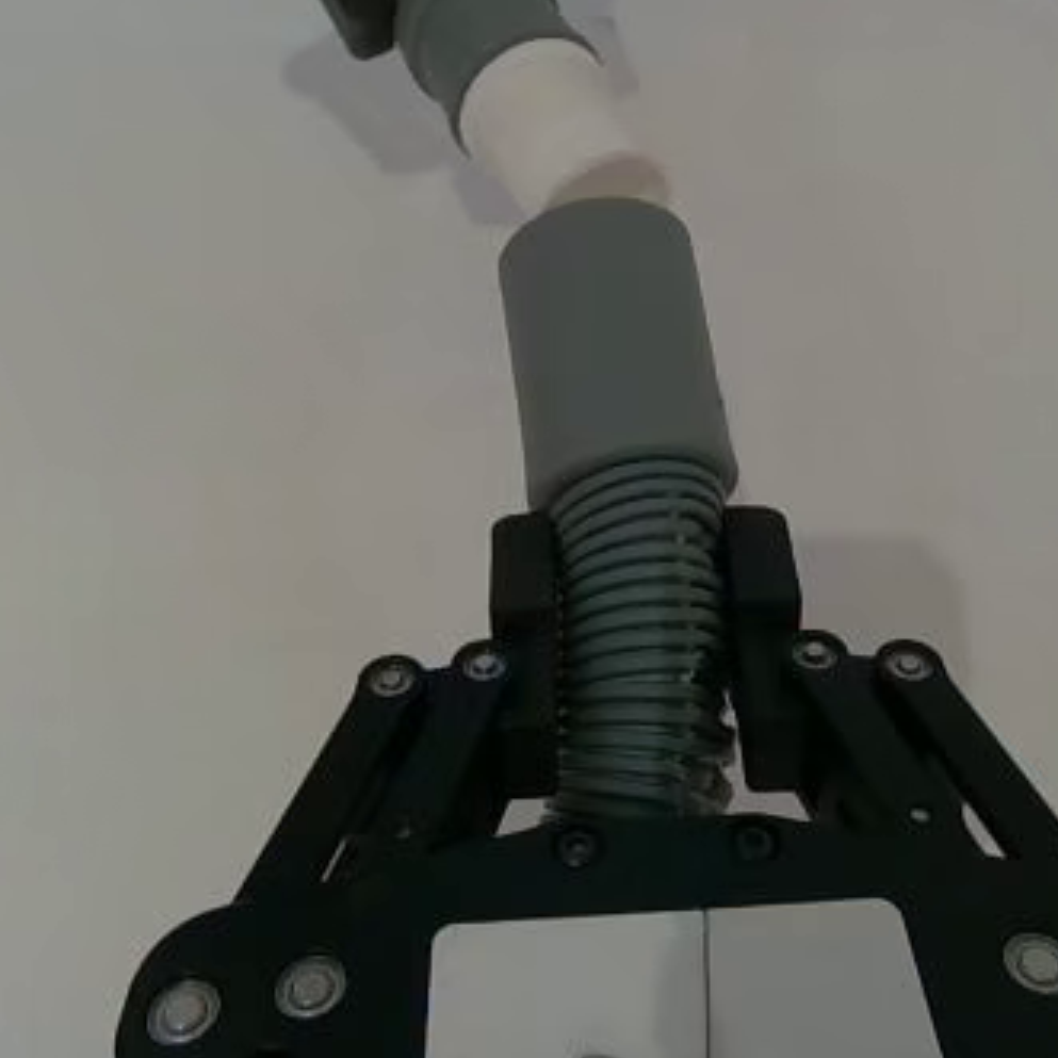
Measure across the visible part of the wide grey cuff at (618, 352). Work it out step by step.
True size ~ 2.7 cm
Opposite edges: (514, 366), (707, 341)
Apparent size = sqrt((707 - 514)**2 + (366 - 341)**2) = 195 px
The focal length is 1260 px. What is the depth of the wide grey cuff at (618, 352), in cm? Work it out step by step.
Distance = focal length * true size / apparent size = 1260 * 2.7 / 195 = 17.4 cm
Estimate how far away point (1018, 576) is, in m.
0.275
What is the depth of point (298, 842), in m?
0.133
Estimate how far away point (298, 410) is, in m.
0.307
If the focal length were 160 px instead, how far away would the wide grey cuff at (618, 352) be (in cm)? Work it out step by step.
Distance = focal length * true size / apparent size = 160 * 2.7 / 195 = 2.2 cm
